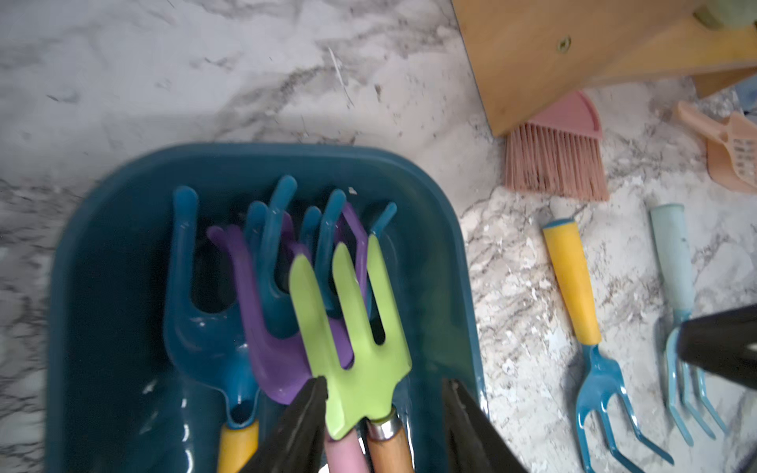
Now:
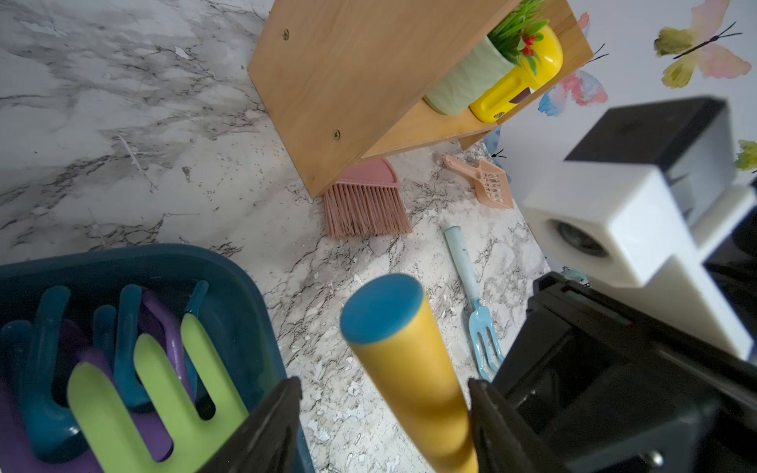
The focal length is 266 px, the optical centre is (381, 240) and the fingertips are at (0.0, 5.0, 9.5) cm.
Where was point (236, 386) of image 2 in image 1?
[402, 321]
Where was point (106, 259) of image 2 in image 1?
[325, 155]
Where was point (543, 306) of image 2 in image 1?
out of view
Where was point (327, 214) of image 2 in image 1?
[509, 158]
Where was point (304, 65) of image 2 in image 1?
out of view
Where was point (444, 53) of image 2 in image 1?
out of view
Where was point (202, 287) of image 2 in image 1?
[391, 209]
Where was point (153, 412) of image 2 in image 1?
[341, 319]
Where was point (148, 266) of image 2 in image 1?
[351, 175]
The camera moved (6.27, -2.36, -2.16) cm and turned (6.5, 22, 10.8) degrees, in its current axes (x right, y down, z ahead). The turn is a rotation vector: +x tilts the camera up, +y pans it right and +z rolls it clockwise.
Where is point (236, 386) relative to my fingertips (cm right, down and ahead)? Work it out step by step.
Same point in image 1: (402, 321)
Lens distortion: small
With the camera's turn undone = (402, 321) rotated by (-6.5, -22, -10.8) degrees = (316, 363)
Shift in x = 316 - 236 = 80 px
Pixels from centre = 316 - 381 = -65 px
Depth = (focal length * move right - pixels from centre * move ahead) / shift = (266 * 6.27 - (-65) * (-2.16)) / 80 = (1667.82 - 140.4) / 80 = 1527.42 / 80 = 19.1 cm
Right of the camera ~ -10.5 cm
Down from the camera ~ 9.8 cm
From the fingertips = (right, down, depth) - fingertips = (-10.5, 9.8, 19.1) - (0.0, 5.0, 9.5) = (-10.5, 4.8, 9.6) cm
Between the fingers? no
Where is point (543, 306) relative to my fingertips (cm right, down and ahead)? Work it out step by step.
Same point in image 1: out of view, so can't triangulate
Depth by eye ~ 13.5 cm
Right of the camera ~ 8.2 cm
Down from the camera ~ 3.1 cm
From the fingertips = (right, down, depth) - fingertips = (8.2, 3.1, 13.5) - (0.0, 5.0, 9.5) = (8.2, -1.9, 4.0) cm
Between the fingers? no
